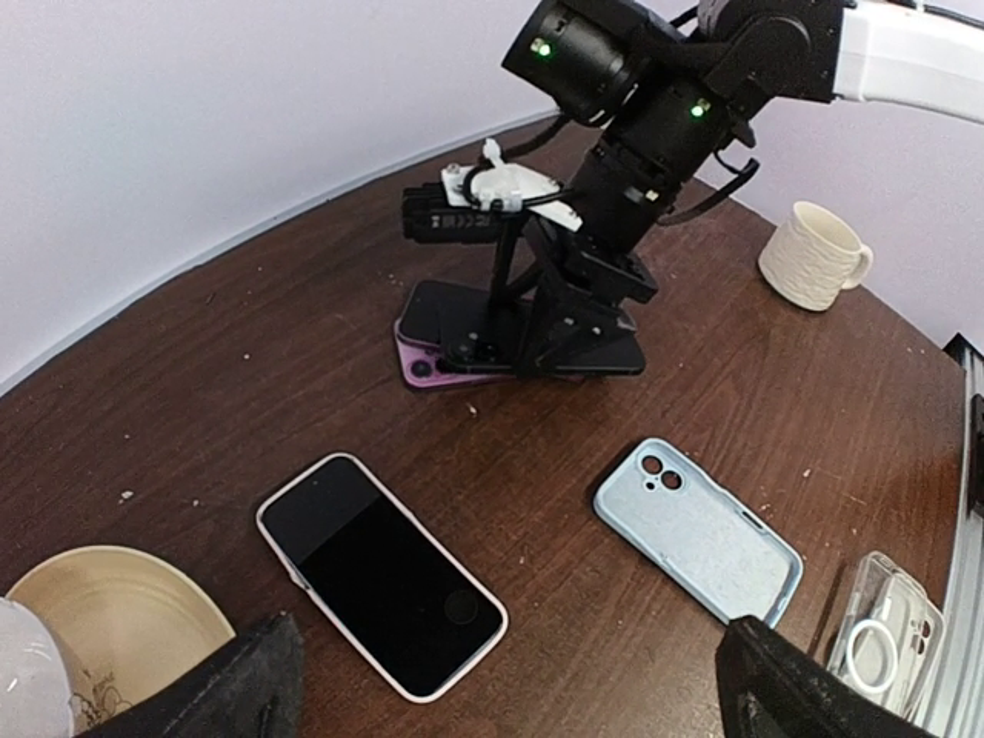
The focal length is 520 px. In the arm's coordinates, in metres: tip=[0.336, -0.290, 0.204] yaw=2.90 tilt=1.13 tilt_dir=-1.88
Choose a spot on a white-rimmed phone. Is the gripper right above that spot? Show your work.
White-rimmed phone: pixel (391, 588)
Going straight down, the gripper lands at: (464, 715)
Error right in the image ≈ -0.043 m
Error up in the image ≈ 0.068 m
Image right, in the arm's axes = (cos(yaw), sin(yaw)) = (cos(2.90), sin(2.90)) = (-0.971, 0.239)
Image up, in the arm's axes = (-sin(yaw), cos(yaw)) = (-0.239, -0.971)
Move = error right × image right + error up × image up = -0.043 × (-0.971, 0.239) + 0.068 × (-0.239, -0.971) = (0.026, -0.076) m
Target = tip + move = (0.336, -0.290) + (0.026, -0.076) = (0.362, -0.366) m
Distance to move = √(0.026² + (-0.076)²) = 0.080 m
Lined up (within 0.02 m)? 0.080 ≥ 0.02, so no
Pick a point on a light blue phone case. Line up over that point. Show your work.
Light blue phone case: pixel (698, 534)
Going straight down, the gripper lands at: (464, 715)
Error right in the image ≈ 0.152 m
Error up in the image ≈ 0.114 m
Image right, in the arm's axes = (cos(yaw), sin(yaw)) = (cos(2.90), sin(2.90)) = (-0.971, 0.239)
Image up, in the arm's axes = (-sin(yaw), cos(yaw)) = (-0.239, -0.971)
Move = error right × image right + error up × image up = 0.152 × (-0.971, 0.239) + 0.114 × (-0.239, -0.971) = (-0.175, -0.074) m
Target = tip + move = (0.336, -0.290) + (-0.175, -0.074) = (0.161, -0.364) m
Distance to move = √((-0.175)² + (-0.074)²) = 0.190 m
Lined up before the move (within 0.02 m)? 0.190 ≥ 0.02, so no
